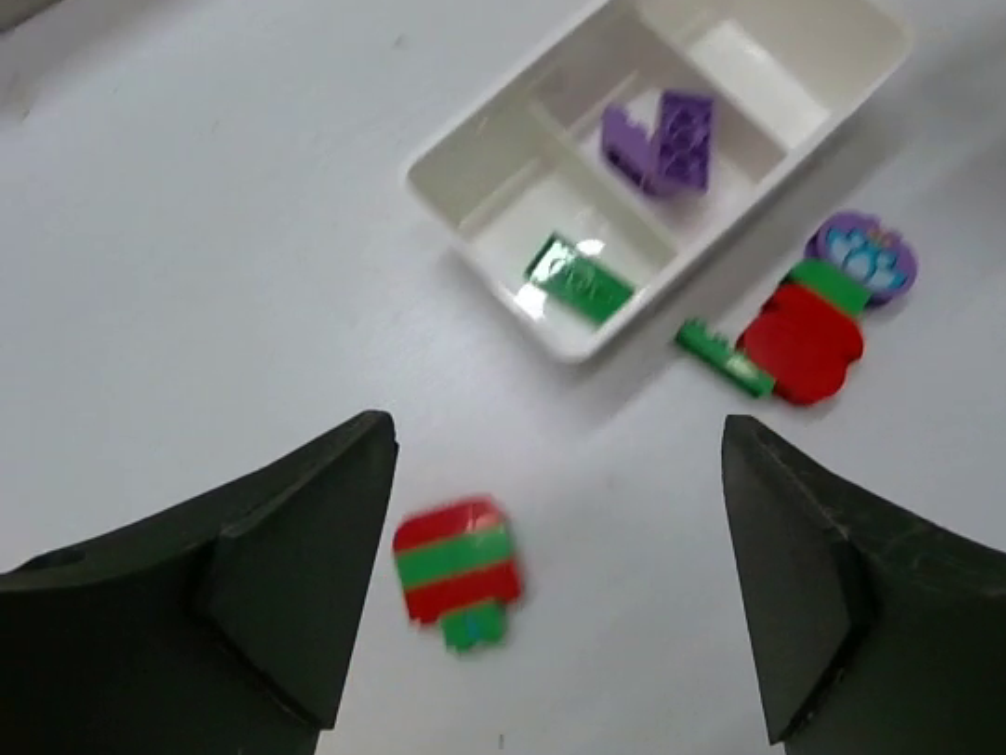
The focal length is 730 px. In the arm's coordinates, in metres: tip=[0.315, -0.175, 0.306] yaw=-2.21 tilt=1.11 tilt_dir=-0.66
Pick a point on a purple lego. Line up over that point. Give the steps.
Purple lego: at (683, 112)
Where the gripper would land: (565, 484)
Gap right in the image: about 0.068 m
Gap up in the image: about 0.210 m
Image right, in the arm's axes = (cos(yaw), sin(yaw)) = (cos(-2.21), sin(-2.21)) = (-0.597, -0.803)
Image up, in the arm's axes = (-sin(yaw), cos(yaw)) = (0.803, -0.597)
Move = gap right * image right + gap up * image up = 0.068 * (-0.597, -0.803) + 0.210 * (0.803, -0.597) = (0.128, -0.180) m
New position = tip + move = (0.315, -0.175) + (0.128, -0.180) = (0.443, -0.355) m
Distance to move = sqrt(0.128^2 + (-0.180)^2) = 0.221 m
Lined up to begin with (within 0.02 m)? 0.221 >= 0.02, so no
